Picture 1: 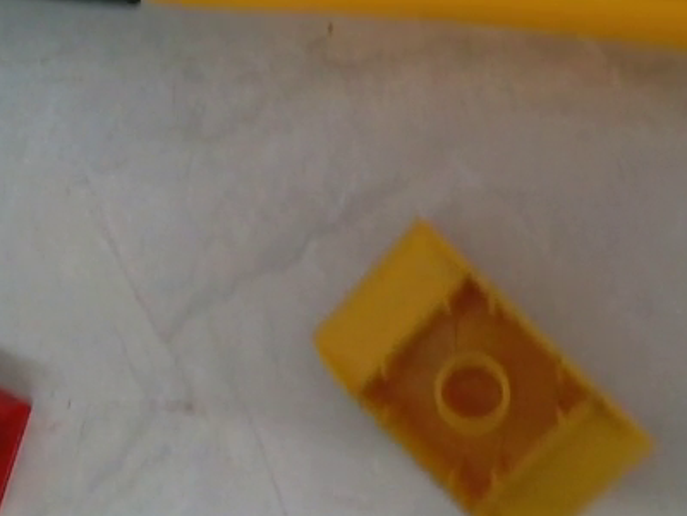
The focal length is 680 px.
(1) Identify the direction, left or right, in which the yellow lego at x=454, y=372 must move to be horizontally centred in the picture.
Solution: left
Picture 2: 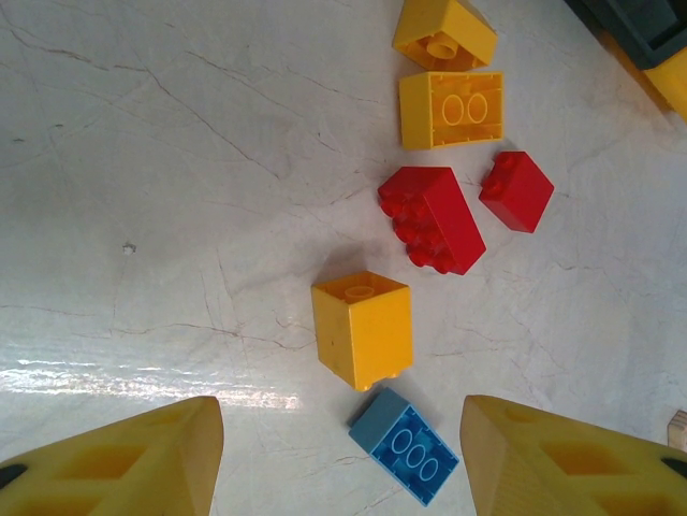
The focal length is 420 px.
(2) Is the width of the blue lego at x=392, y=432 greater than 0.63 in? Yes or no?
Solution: Yes
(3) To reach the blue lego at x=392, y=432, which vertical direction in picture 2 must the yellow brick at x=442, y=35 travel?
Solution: down
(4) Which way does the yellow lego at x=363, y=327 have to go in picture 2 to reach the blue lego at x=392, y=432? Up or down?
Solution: down
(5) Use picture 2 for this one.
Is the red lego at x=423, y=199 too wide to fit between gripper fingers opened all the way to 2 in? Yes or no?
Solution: No
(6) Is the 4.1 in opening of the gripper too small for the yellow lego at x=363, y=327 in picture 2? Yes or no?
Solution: No
